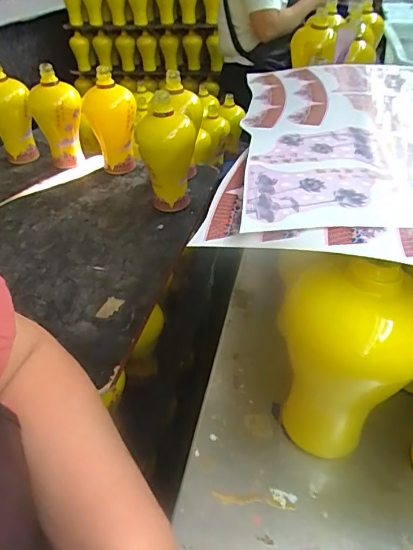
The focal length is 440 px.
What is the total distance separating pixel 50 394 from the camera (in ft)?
1.015

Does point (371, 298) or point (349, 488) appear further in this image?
point (349, 488)

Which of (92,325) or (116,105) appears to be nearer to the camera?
(92,325)

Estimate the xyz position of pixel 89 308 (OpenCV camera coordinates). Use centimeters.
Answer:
(-17.1, 5.0, 64.0)

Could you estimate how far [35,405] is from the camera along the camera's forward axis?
0.976ft

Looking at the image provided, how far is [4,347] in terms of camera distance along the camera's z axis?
0.986ft

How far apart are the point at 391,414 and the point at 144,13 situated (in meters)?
1.635

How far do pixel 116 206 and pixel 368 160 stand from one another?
1.960 feet

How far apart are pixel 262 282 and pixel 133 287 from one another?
208 millimetres

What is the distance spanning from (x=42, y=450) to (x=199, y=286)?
65.6 cm

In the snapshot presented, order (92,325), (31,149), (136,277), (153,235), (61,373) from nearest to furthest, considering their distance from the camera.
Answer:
(61,373) < (92,325) < (136,277) < (153,235) < (31,149)

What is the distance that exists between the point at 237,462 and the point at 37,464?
0.181 m

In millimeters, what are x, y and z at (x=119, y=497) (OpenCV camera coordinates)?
(-51, 130, 257)

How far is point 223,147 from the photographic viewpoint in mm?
1327

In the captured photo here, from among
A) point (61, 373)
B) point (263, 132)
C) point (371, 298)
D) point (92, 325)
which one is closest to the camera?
point (371, 298)

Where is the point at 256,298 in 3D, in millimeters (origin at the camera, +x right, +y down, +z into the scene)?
(63, 29, 558)

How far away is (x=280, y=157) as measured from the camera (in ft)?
1.261

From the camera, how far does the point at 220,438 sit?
0.406 metres

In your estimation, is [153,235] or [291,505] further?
[153,235]

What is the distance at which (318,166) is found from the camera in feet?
1.179

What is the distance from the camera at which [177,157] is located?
757 millimetres

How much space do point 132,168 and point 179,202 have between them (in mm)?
179

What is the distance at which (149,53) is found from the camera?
5.577ft
